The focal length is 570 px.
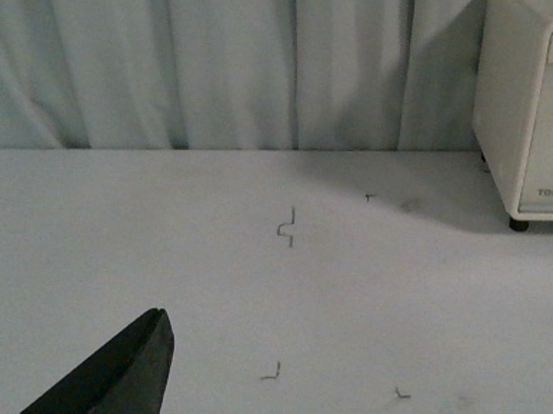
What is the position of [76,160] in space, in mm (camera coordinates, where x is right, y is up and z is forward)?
(-231, 55, 693)

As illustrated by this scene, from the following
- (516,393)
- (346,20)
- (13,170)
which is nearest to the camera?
(516,393)

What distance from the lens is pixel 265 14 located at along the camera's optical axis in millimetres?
588

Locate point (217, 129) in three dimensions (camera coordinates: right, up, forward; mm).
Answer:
(-66, 90, 667)

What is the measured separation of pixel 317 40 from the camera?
593 mm

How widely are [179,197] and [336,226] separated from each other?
0.565ft

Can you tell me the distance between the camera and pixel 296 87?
0.633 m

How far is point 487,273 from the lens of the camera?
488 millimetres

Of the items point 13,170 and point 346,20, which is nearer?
point 346,20

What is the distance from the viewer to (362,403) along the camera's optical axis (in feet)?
1.268

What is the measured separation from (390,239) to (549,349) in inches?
7.00

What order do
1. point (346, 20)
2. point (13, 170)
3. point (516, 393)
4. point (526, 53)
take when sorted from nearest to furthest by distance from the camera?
point (516, 393)
point (526, 53)
point (346, 20)
point (13, 170)

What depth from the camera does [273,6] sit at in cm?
58.3

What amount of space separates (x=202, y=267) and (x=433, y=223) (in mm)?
228

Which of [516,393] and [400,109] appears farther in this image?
[400,109]

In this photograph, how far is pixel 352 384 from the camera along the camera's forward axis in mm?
402

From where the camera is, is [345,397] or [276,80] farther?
[276,80]

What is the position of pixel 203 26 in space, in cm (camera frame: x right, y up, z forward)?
(-7.4, 18.7, 59.5)

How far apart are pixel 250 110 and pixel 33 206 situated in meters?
0.247

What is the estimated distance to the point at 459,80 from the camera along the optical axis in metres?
0.604

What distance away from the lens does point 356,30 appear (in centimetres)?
58.4

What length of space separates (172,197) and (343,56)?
236 mm

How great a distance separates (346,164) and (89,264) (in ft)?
0.975
